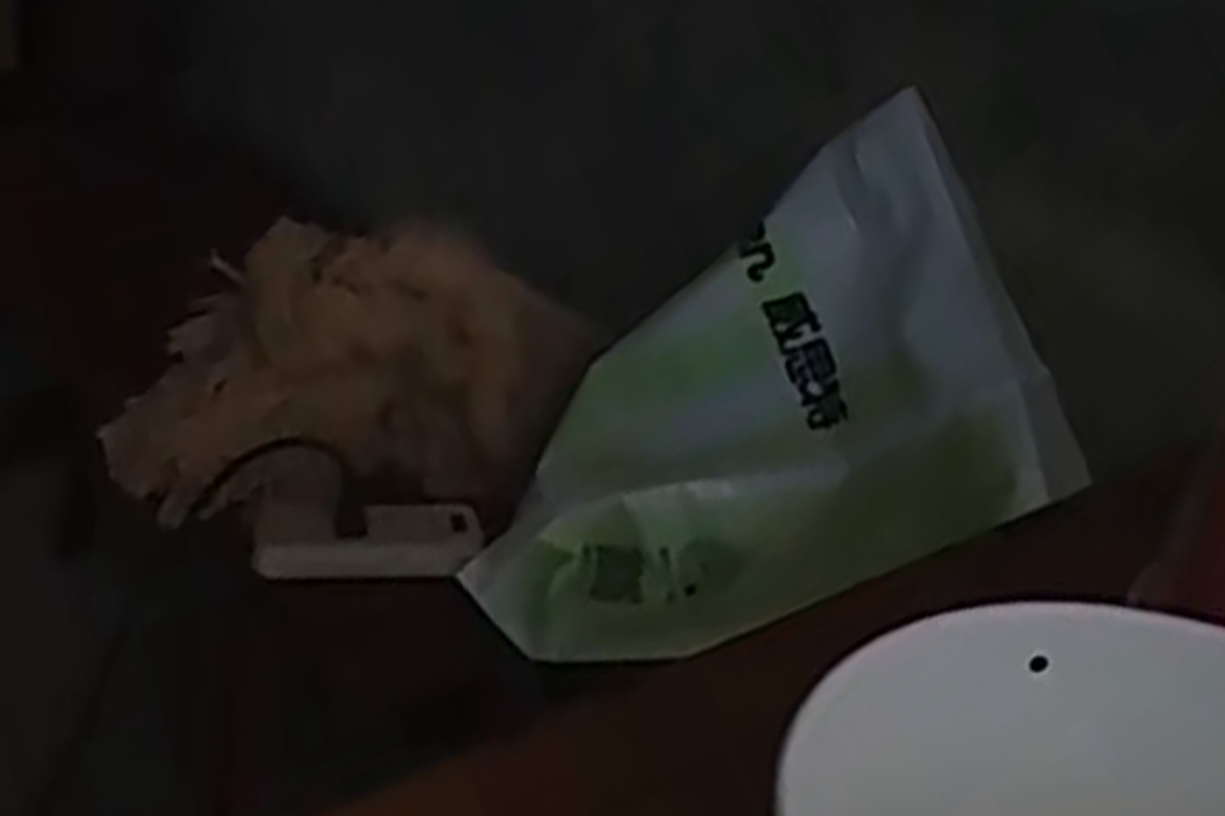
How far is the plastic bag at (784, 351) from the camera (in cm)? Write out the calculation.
Edges: (456, 579), (1021, 322)
True size ~ 36.7 cm
Size in the image = sqrt((1021 - 456)**2 + (579 - 322)**2) = 621 px
Focal length ~ 1500 px
Distance from the camera = focal length * true size / size in the image = 1500 * 36.7 / 621 = 88.6 cm
